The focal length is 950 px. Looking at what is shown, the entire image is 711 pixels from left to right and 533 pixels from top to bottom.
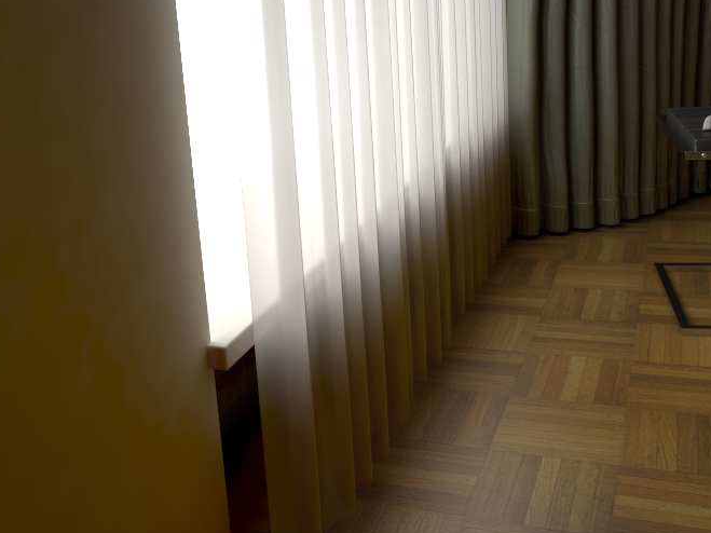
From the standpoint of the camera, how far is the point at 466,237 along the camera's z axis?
274 centimetres

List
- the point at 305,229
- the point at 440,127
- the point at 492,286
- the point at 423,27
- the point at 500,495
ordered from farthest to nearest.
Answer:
the point at 492,286 → the point at 440,127 → the point at 423,27 → the point at 500,495 → the point at 305,229

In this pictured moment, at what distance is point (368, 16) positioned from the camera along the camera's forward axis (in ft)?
6.05

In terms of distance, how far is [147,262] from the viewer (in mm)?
1260

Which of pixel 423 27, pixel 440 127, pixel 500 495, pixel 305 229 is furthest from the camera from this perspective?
pixel 440 127

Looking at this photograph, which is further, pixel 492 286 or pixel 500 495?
pixel 492 286

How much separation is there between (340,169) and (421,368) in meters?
0.75

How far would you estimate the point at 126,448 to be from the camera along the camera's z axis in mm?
1237

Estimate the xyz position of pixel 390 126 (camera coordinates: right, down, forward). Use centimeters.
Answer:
(7, -28, 192)

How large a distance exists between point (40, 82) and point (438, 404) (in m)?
1.47

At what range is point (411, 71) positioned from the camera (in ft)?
6.85

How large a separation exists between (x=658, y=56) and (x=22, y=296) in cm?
301

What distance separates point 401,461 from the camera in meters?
2.04

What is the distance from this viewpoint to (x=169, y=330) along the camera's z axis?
52.3 inches

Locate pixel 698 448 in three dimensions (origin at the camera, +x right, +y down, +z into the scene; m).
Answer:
(0.70, 0.37, 2.04)

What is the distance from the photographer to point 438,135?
91.5 inches

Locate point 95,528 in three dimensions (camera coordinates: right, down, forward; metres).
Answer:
(-0.32, 0.32, 1.18)

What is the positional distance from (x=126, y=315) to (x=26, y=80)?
350 mm

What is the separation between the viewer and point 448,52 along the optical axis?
8.15 feet

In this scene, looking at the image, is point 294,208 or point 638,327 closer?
point 294,208

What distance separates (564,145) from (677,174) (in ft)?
1.91

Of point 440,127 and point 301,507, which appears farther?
point 440,127

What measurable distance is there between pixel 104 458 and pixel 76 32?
20.6 inches
